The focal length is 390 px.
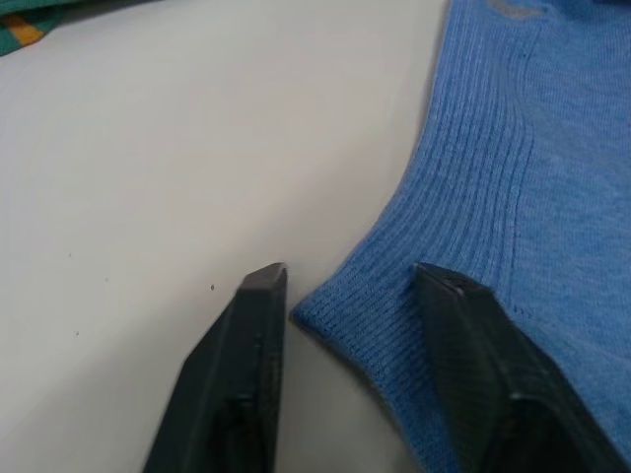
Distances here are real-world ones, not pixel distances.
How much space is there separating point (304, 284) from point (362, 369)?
0.092 ft

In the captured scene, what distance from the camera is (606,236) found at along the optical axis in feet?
0.349

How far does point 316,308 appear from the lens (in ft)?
0.305

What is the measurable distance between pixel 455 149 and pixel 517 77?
4.8 centimetres

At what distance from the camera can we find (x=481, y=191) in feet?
0.359

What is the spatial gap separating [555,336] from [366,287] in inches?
1.79

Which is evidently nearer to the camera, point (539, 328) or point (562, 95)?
point (539, 328)

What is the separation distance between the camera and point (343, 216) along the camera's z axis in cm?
11.9

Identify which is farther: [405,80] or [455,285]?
[405,80]

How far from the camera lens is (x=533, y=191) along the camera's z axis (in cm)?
11.0

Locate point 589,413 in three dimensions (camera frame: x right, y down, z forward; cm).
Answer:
(4.2, 2.7, 5.9)

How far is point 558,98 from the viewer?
0.134 m

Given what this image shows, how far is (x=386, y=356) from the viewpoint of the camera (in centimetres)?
8.8

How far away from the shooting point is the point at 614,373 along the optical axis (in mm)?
86

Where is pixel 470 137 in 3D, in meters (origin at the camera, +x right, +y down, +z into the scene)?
(0.047, -0.030, 0.117)

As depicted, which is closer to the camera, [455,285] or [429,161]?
[455,285]

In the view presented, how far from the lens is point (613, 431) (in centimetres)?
8.0

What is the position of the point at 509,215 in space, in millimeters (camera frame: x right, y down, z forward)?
(53, -6, 106)

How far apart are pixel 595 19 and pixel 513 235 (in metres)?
0.111

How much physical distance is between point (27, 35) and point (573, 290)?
21.2cm

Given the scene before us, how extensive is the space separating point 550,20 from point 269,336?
160mm
